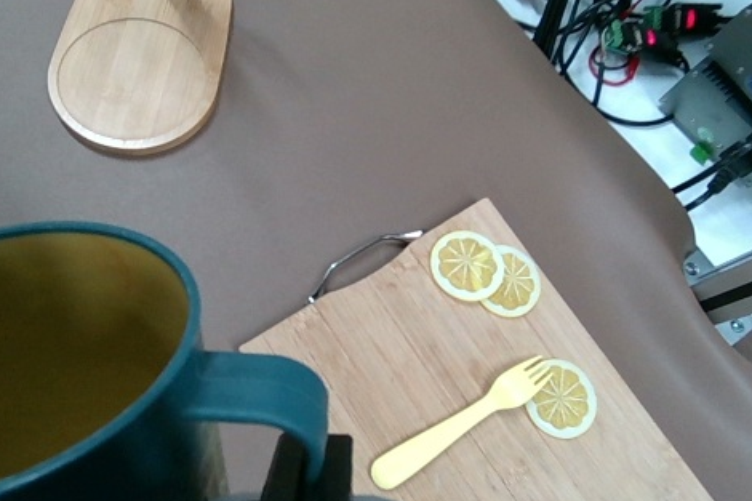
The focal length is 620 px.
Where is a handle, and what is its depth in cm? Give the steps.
Location: (424, 445)
Edges: (373, 481), (492, 402)
Size in the image = sqrt((492 - 373)^2 + (481 - 402)^2) = 143 px
Actual size ≈ 10.4 cm
Depth = focal length * actual size / size in the image = 620 * 10.4 / 143 = 45.1 cm
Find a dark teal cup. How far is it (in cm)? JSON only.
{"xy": [34, 396], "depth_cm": 17.4}
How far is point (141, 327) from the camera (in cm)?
16.3
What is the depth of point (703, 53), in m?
0.647
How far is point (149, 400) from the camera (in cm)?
11.2
